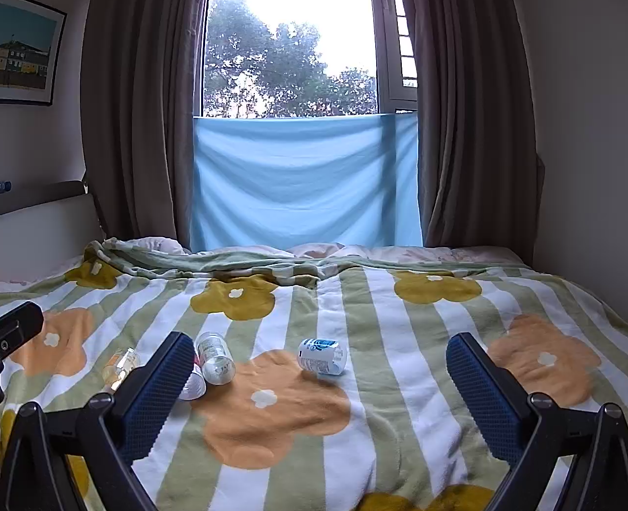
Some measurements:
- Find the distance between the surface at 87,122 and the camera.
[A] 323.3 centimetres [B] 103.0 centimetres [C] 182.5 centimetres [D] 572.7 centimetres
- B
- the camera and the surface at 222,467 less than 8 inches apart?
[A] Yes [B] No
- B
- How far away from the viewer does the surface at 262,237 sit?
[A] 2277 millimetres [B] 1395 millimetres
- B
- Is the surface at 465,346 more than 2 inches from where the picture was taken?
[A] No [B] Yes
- B
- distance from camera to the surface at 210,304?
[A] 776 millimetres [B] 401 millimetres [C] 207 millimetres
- A
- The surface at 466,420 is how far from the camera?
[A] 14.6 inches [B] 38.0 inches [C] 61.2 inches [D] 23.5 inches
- A
